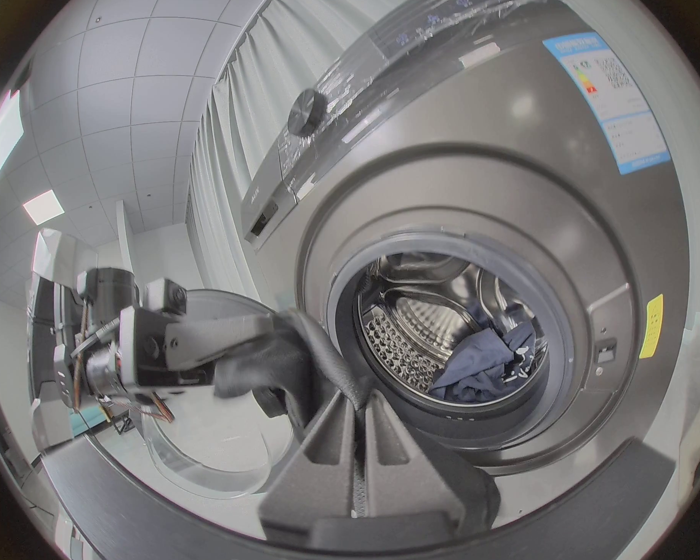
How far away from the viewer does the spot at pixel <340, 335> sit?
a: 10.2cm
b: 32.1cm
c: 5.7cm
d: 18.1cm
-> b
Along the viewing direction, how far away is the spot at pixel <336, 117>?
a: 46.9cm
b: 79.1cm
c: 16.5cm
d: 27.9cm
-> c
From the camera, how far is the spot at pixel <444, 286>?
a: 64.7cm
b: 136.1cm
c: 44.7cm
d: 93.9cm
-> c
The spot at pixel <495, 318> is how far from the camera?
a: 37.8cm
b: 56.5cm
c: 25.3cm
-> a
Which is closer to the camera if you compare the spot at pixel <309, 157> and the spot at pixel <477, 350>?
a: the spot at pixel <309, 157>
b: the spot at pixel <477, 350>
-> a
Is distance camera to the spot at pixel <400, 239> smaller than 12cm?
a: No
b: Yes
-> a
